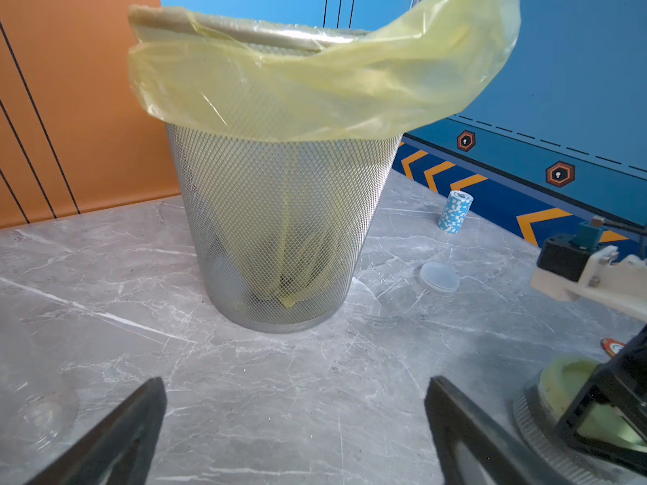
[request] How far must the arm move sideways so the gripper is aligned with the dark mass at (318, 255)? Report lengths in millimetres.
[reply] Maybe 19 millimetres right.
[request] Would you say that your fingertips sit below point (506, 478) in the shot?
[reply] No.
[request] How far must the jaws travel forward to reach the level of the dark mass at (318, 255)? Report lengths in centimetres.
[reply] Approximately 17.0 centimetres.
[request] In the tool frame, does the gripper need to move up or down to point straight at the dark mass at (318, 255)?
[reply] Shift down.
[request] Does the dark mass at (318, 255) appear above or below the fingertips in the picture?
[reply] In the picture, the dark mass at (318, 255) is above the fingertips.
